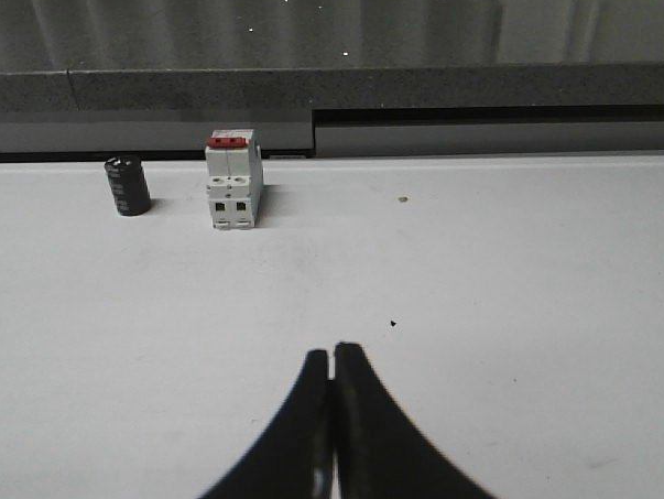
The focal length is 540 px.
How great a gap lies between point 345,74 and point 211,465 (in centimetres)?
35.6

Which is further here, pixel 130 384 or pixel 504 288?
pixel 504 288

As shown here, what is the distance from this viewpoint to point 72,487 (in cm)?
26.7

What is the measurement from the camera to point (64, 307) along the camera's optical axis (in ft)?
1.236

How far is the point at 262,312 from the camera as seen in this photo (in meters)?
0.370

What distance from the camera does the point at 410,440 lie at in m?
0.078

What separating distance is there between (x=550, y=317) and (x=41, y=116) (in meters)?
0.509

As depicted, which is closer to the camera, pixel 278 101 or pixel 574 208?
pixel 574 208

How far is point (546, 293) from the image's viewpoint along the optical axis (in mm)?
379

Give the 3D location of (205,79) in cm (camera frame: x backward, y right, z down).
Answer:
(-50.4, -11.8, -15.8)

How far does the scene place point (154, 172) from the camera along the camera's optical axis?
1.792ft

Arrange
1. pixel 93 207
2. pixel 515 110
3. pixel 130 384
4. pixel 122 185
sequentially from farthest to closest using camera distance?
pixel 515 110 > pixel 93 207 > pixel 122 185 > pixel 130 384

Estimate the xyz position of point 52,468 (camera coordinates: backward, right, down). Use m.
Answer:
(-0.276, -0.140, 0.110)

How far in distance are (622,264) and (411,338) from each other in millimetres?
180

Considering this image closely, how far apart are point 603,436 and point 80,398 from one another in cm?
28.4

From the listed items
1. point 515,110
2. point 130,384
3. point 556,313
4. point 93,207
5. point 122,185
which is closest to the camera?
point 130,384

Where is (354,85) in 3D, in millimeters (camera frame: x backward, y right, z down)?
(-502, 20, -152)

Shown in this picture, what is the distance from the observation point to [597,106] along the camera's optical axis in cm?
54.5

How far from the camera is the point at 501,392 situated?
0.308 metres

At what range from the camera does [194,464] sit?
0.276m

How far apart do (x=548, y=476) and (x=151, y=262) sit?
305 millimetres

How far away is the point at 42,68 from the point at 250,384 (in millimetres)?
391

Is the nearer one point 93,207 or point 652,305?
point 652,305
